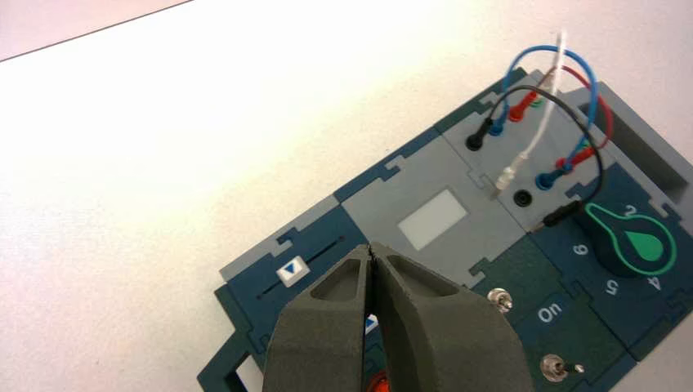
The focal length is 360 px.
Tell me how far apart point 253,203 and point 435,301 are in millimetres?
291

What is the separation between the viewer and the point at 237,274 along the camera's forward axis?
0.825ft

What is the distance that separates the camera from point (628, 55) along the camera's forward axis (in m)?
0.41

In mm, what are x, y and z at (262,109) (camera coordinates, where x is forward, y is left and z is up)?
(385, 90, 97)

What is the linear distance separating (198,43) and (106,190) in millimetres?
195

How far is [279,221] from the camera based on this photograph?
0.35 meters

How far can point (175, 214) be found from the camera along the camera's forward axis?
34.9 cm

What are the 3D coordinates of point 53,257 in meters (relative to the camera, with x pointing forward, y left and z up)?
(0.335, 0.279, -0.058)

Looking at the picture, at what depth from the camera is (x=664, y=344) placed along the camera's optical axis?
318 millimetres

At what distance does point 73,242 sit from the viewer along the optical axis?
33.9 cm

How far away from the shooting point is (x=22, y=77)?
1.300ft

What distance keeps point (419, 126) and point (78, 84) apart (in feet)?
1.26

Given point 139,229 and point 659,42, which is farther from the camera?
point 659,42

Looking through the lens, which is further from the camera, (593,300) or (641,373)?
(641,373)

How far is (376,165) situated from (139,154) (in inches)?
10.05

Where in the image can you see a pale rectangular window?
(434, 220)

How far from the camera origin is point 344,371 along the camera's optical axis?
0.07 metres

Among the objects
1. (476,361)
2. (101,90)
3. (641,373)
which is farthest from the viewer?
(101,90)
